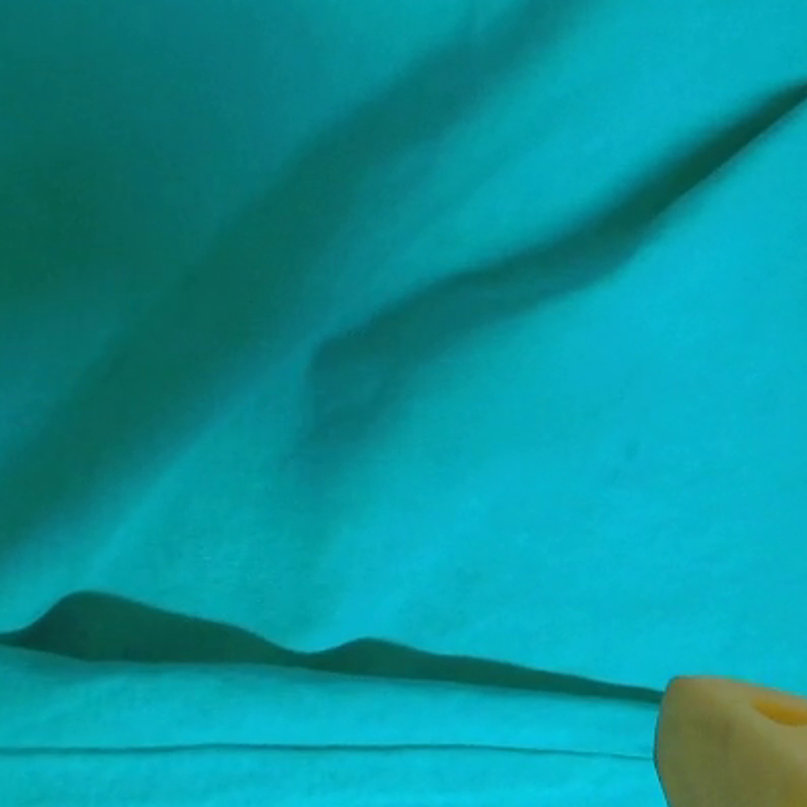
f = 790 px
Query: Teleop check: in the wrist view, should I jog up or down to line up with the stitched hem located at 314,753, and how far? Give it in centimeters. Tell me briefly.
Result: Just 6.2 centimeters down.
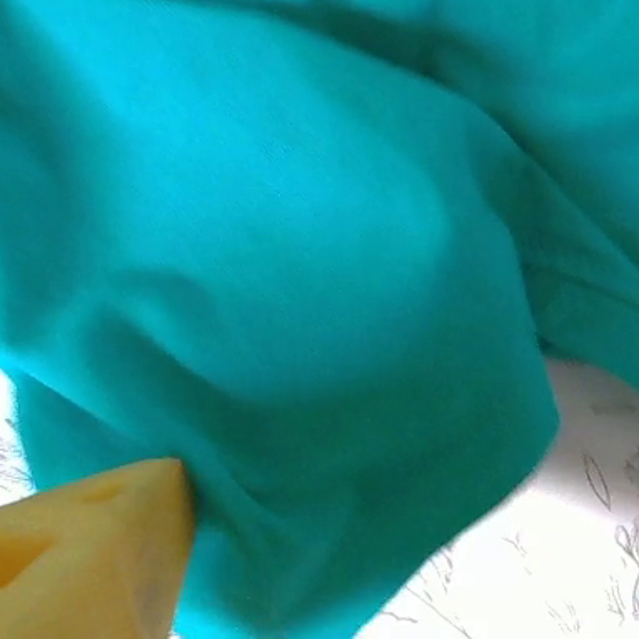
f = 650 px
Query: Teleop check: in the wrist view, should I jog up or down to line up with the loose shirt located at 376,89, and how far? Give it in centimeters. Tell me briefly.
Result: Just 4.6 centimeters up.
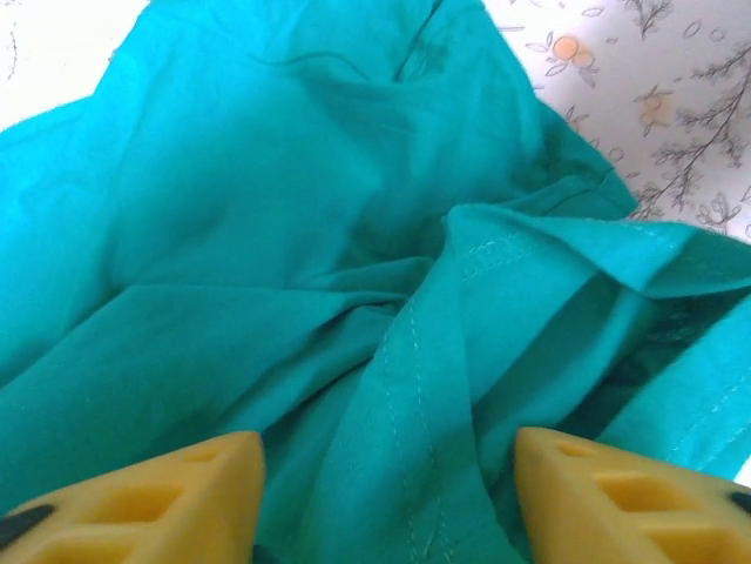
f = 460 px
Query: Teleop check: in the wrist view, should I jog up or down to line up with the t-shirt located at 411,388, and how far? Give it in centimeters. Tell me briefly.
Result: Just 1.3 centimeters up.
